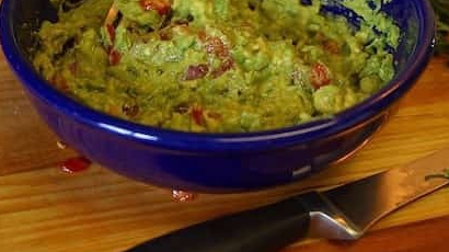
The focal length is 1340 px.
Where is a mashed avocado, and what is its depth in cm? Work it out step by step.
Location: (223, 44)
Edges: (33, 57), (398, 34)
Size in the image = sqrt((398 - 33)^2 + (57 - 34)^2) = 366 px
True size ≈ 15.8 cm
Distance = focal length * true size / size in the image = 1340 * 15.8 / 366 = 57.8 cm
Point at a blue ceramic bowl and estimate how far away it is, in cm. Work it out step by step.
Location: (202, 148)
Edges: (1, 36), (409, 86)
Size in the image = sqrt((409 - 1)^2 + (86 - 36)^2) = 411 px
True size ≈ 15.5 cm
Distance = focal length * true size / size in the image = 1340 * 15.5 / 411 = 50.5 cm
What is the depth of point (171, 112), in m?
0.56
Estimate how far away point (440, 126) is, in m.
0.59
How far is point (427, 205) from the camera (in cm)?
54.2
